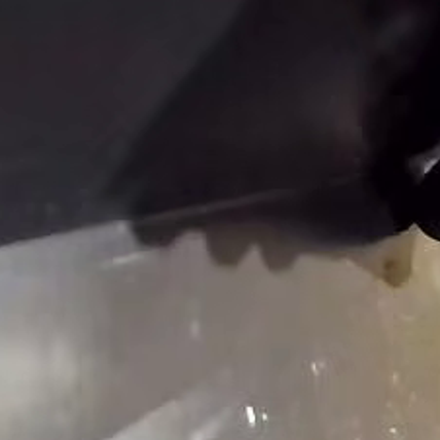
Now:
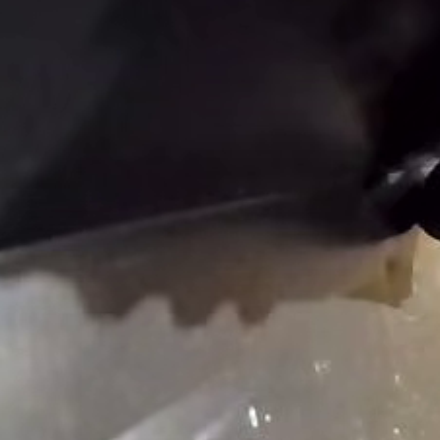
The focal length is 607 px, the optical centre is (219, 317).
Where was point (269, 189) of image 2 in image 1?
on the gripper
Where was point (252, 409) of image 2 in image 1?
moved
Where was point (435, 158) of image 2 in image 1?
on the gripper
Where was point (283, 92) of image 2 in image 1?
on the gripper
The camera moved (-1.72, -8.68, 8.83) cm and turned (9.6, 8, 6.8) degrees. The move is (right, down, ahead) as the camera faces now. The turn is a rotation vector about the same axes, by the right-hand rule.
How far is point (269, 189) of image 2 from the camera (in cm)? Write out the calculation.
Match in image 1: it moves with the camera, so can't triangulate
Estimated depth ≈ 9.5 cm
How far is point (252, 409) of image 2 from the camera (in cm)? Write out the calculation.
Match in image 1: it moved, so can't triangulate
Estimated depth ≈ 9.3 cm
